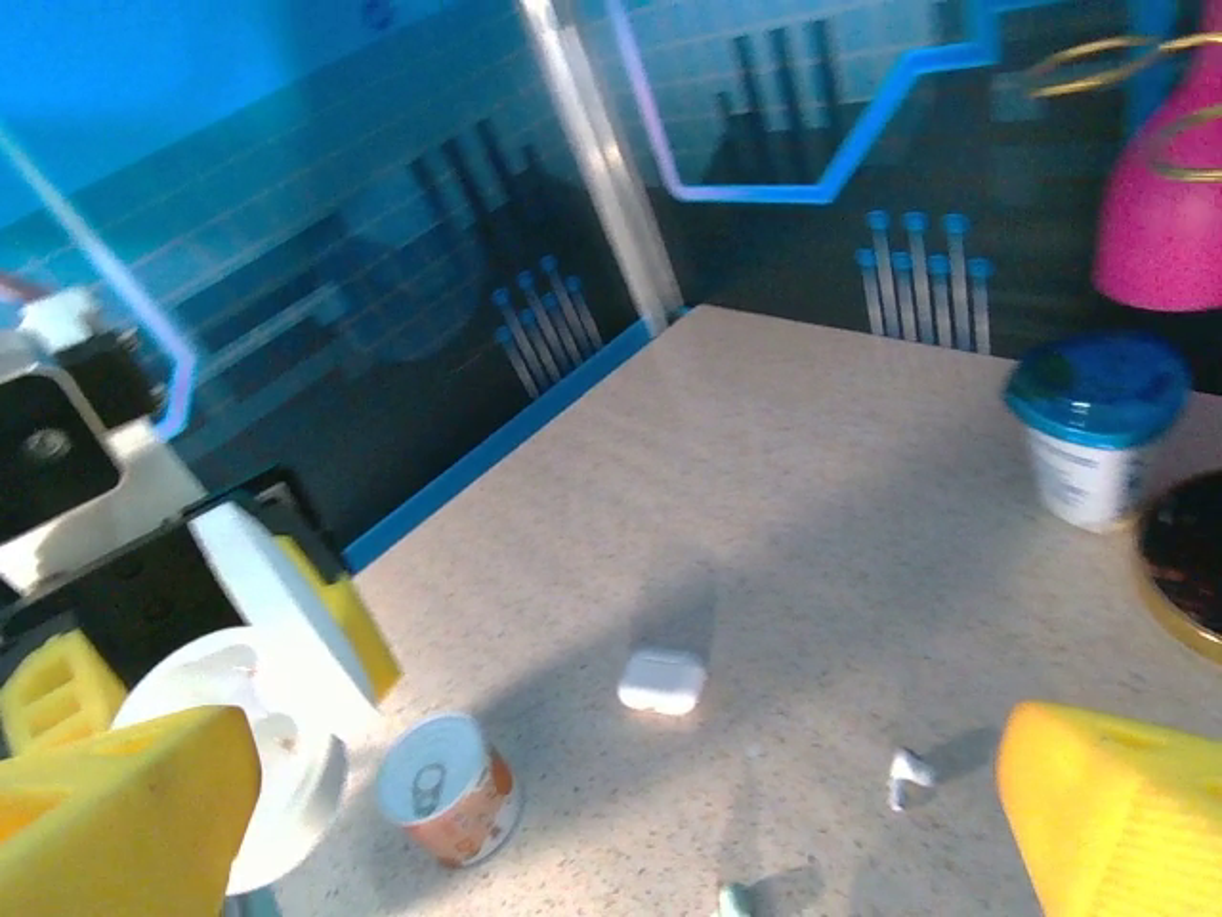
Depth estimate for the small can at column 447, row 788, please. Reply in plain English.
The camera depth at the small can at column 447, row 788 is 0.448 m.
The small can at column 447, row 788: how wide? Reply in plain English.
Edge to edge, the small can at column 447, row 788 spans 0.069 m.
